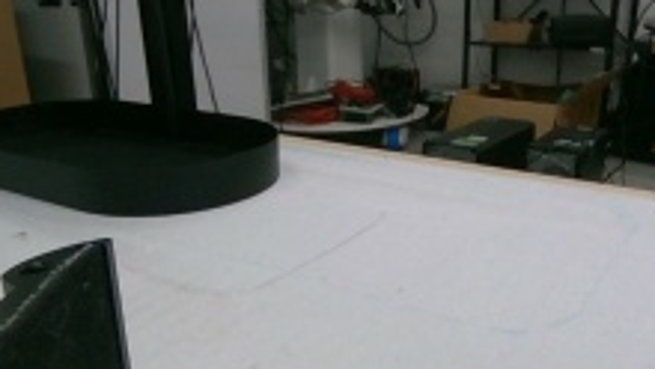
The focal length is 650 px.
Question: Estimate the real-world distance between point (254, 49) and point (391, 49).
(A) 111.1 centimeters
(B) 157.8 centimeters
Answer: (B) 157.8 centimeters

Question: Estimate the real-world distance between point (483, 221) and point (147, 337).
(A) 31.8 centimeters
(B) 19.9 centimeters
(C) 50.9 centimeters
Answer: (B) 19.9 centimeters

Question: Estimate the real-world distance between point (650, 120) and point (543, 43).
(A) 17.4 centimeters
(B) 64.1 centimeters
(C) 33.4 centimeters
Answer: (B) 64.1 centimeters

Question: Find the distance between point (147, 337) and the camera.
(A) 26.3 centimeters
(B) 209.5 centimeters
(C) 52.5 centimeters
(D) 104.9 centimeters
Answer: (A) 26.3 centimeters

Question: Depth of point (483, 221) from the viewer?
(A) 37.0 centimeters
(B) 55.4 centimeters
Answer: (A) 37.0 centimeters

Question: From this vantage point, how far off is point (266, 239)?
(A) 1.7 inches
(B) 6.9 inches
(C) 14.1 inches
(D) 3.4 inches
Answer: (C) 14.1 inches

